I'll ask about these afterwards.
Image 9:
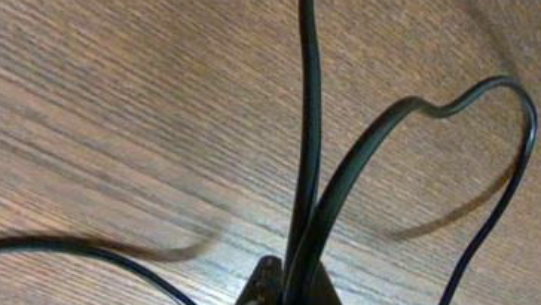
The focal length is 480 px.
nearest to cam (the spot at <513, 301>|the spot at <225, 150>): The spot at <225, 150>
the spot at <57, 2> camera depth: 13.9 centimeters
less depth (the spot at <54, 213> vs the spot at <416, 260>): The spot at <54, 213>
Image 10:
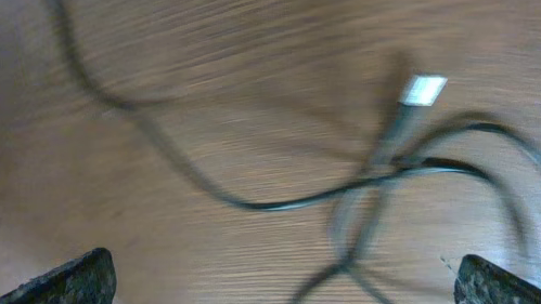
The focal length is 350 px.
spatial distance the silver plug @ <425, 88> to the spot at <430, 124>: 1.5 centimeters
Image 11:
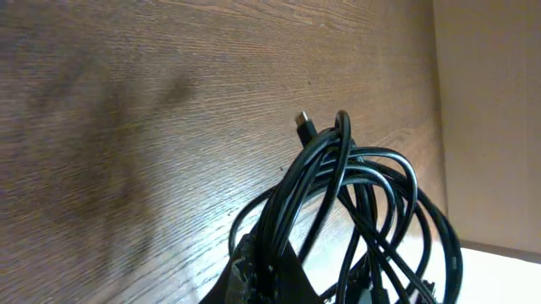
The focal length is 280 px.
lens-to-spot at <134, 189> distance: 13.1 centimeters
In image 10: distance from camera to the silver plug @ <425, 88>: 14.6 centimeters
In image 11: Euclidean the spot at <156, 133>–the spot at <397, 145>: 40.4 centimeters
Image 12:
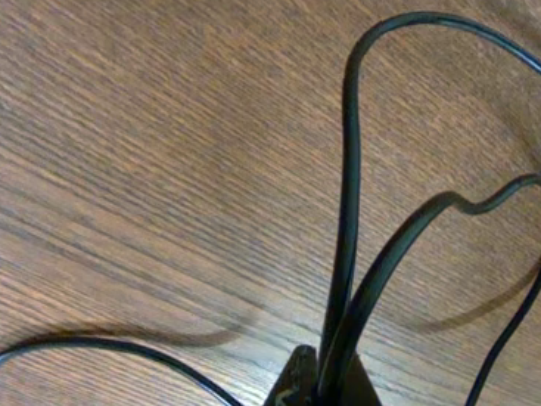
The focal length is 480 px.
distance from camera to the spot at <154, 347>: 17.2 centimeters
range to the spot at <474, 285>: 18.3 centimeters
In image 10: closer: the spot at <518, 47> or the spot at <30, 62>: The spot at <518, 47>
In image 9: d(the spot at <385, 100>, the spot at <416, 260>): 7.0 centimeters
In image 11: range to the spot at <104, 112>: 12.2 centimeters
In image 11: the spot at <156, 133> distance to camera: 14.0 centimeters
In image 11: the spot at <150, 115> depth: 13.8 centimeters
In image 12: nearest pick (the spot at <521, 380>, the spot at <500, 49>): The spot at <500, 49>
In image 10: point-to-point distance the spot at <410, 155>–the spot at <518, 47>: 6.0 centimeters
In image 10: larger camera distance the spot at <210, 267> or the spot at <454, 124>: The spot at <210, 267>
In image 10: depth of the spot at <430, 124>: 14.8 centimeters
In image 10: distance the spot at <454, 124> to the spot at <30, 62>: 23.7 centimeters
